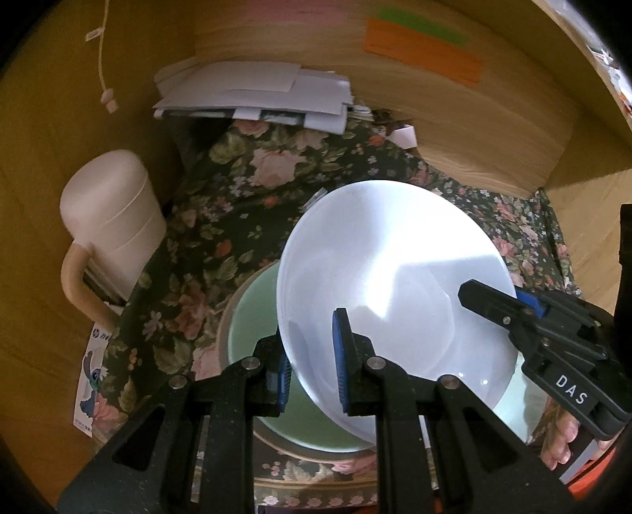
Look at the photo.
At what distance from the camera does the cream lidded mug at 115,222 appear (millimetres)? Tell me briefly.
About 122 millimetres from the camera.
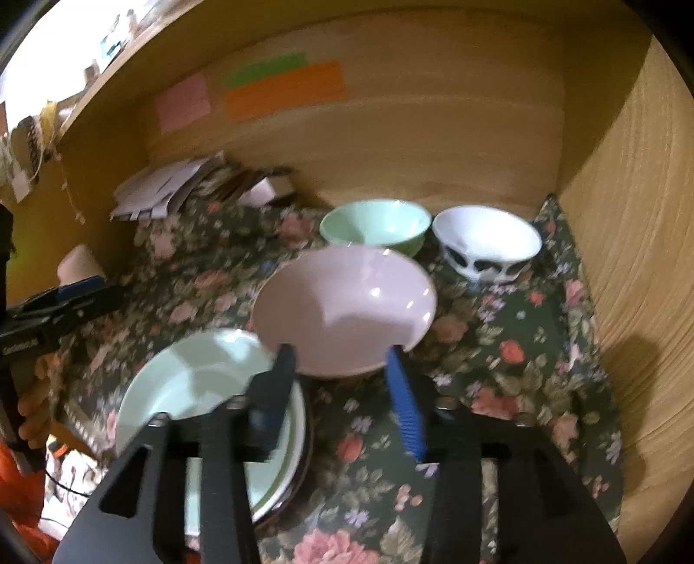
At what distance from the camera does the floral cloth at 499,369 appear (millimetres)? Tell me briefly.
About 203 millimetres from the camera.
